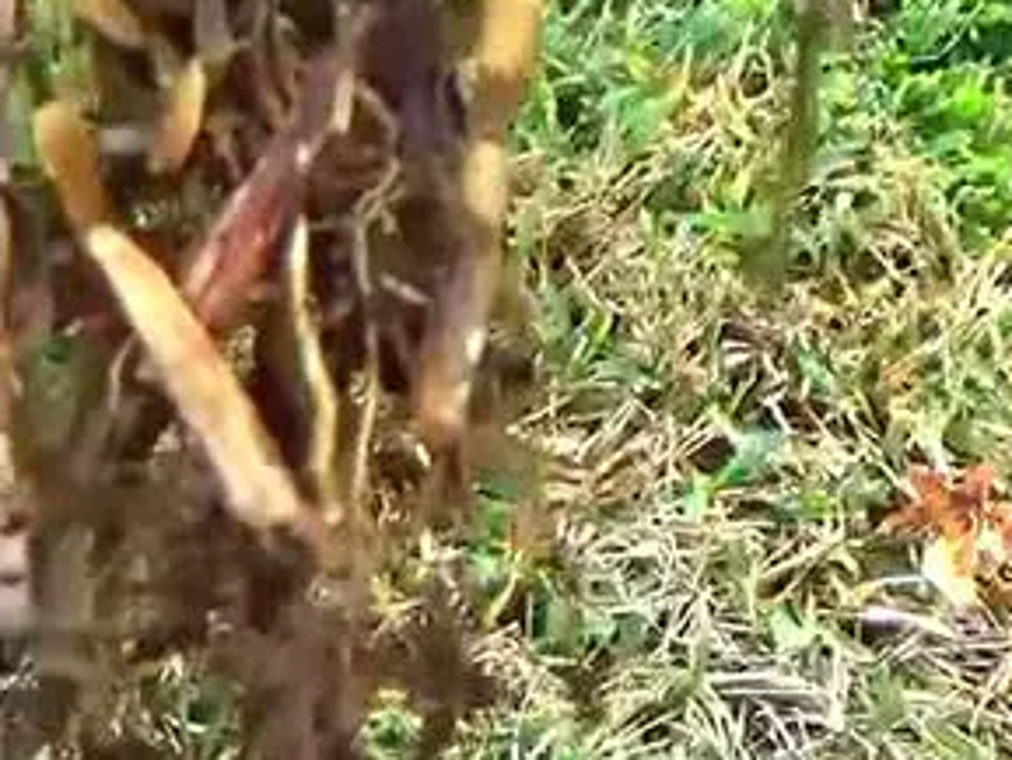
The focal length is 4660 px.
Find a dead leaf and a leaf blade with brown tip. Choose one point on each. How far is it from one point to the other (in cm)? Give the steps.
Dead leaf: at (484, 155), depth: about 43.7 cm
Leaf blade with brown tip: at (173, 337), depth: about 41.7 cm
Offset in the image plane: about 3.3 cm
Depth offset = 43.7 - 41.7 = 2.0 cm
Straight-line distance = sqrt(offset in the image plane^2 + depth offset^2) = sqrt(3.3^2 + 2.0^2) = 3.9 cm
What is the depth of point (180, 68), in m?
0.426
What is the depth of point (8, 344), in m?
0.427
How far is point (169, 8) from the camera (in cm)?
42.4
